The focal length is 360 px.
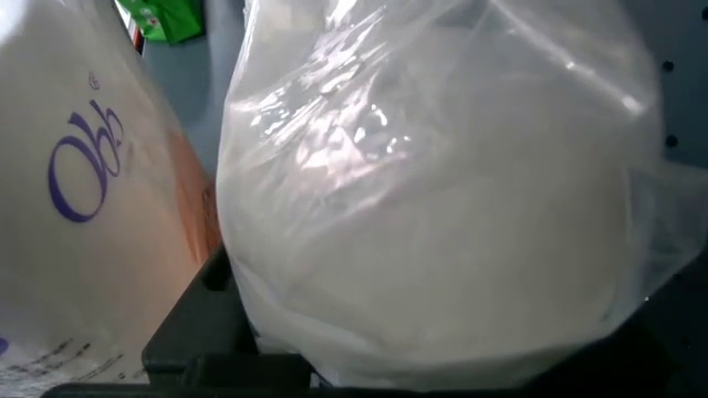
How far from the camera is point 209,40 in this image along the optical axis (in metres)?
0.403

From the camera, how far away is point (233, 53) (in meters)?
0.389

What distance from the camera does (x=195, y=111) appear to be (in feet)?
1.051

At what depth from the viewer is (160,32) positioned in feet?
1.283

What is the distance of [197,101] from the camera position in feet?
1.082

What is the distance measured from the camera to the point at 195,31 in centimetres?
39.8

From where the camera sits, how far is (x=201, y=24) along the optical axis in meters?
0.405
